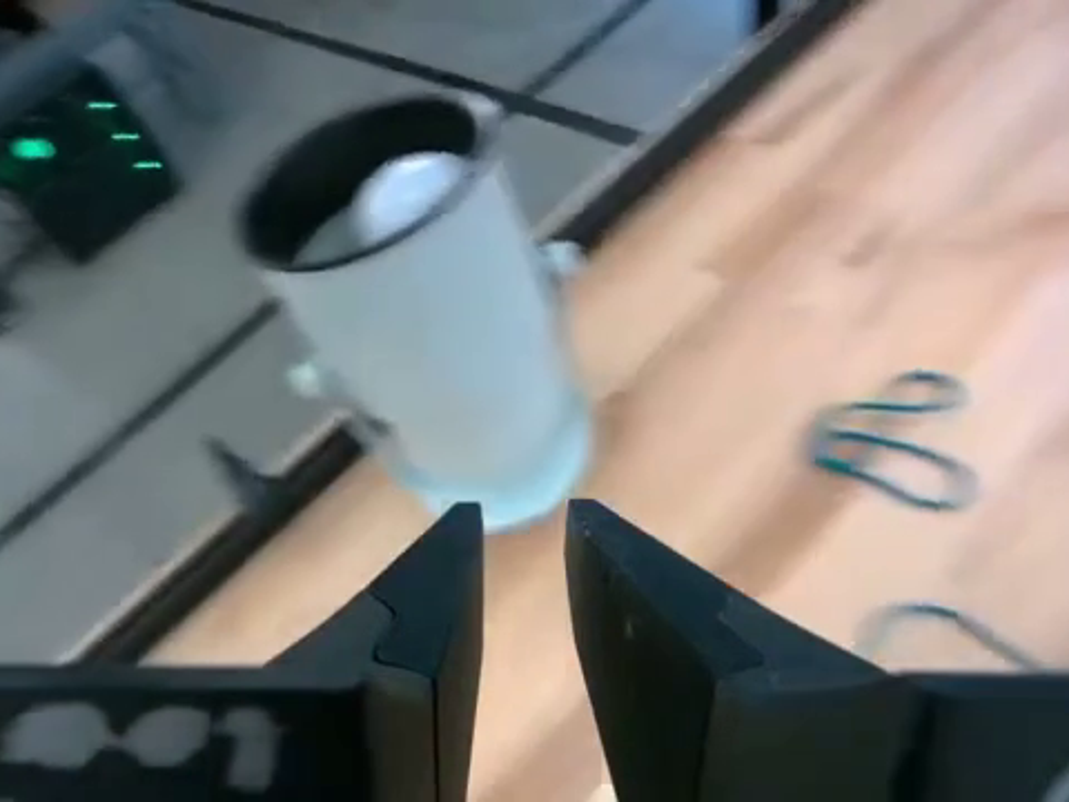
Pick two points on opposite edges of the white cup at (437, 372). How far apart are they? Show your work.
True size ~ 21.1 cm
Edge pixels: (349, 112), (490, 527)
Size in the image = sqrt((490 - 349)**2 + (527 - 112)**2) = 438 px
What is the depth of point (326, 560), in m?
0.41
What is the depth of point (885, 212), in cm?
42.6
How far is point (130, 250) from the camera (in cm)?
251.9
